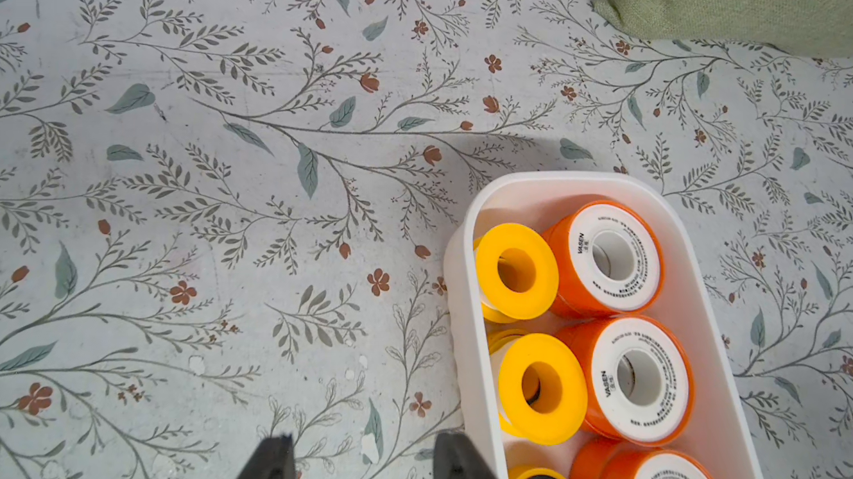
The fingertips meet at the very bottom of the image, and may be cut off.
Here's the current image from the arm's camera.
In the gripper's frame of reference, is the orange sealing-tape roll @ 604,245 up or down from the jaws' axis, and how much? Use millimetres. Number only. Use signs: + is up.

-64

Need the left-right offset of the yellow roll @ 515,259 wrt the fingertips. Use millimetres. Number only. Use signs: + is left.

-92

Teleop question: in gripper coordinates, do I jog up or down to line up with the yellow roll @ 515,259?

down

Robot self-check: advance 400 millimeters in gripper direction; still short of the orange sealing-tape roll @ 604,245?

No.

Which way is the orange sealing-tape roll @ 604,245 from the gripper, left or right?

right

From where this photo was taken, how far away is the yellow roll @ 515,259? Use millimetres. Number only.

285

